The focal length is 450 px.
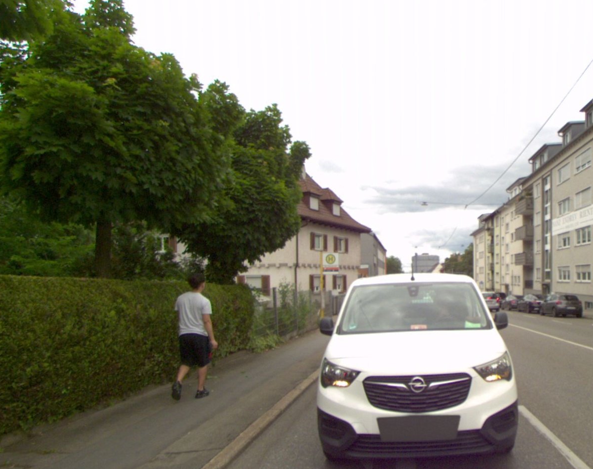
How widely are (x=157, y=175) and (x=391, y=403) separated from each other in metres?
4.49

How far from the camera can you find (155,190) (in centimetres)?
668

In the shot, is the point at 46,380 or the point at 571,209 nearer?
the point at 46,380

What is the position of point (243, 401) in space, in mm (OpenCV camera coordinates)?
(-733, 2520, 7049)

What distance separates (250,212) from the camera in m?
10.2

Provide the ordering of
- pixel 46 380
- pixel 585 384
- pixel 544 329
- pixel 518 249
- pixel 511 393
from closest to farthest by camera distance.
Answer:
1. pixel 511 393
2. pixel 46 380
3. pixel 585 384
4. pixel 544 329
5. pixel 518 249

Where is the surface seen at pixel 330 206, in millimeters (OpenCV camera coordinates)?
(2912, -2092, 35323)

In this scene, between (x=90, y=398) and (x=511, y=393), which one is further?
(x=90, y=398)

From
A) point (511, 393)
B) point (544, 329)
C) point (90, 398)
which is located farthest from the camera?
point (544, 329)

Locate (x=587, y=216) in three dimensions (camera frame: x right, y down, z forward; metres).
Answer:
(20.63, -1.64, 28.66)

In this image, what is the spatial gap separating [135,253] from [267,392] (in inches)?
237

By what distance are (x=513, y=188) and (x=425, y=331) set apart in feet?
179

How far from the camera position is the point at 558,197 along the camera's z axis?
35.0 metres

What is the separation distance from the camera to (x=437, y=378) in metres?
3.35

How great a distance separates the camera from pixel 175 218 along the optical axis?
768 centimetres

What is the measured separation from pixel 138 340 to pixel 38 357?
1.62 metres

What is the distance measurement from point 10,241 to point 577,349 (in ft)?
43.2

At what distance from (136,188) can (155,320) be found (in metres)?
1.94

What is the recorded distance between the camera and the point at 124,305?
6684mm

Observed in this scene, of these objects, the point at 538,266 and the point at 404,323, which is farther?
the point at 538,266

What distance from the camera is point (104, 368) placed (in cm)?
611

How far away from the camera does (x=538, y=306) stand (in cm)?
2790

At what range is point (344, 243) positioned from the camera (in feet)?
117
